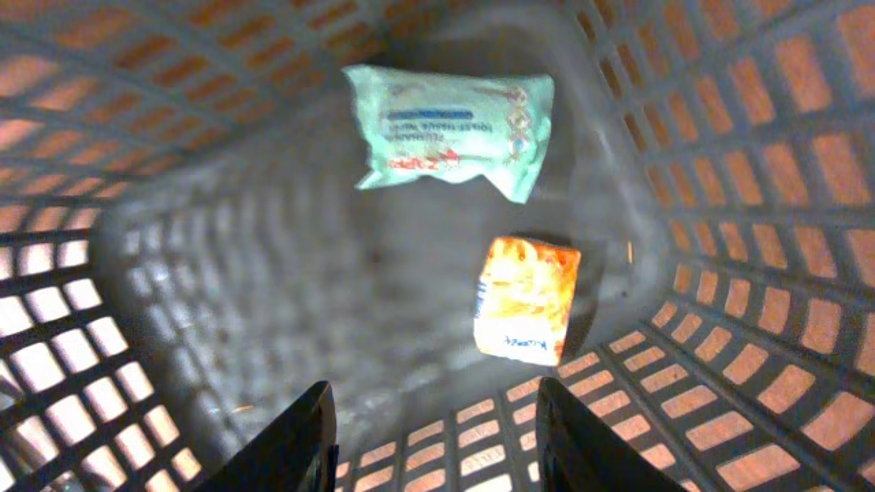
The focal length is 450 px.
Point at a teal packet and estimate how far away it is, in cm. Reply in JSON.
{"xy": [454, 129], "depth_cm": 26.0}
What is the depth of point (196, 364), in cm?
32.2
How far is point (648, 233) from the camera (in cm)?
28.7
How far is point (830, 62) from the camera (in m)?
0.134
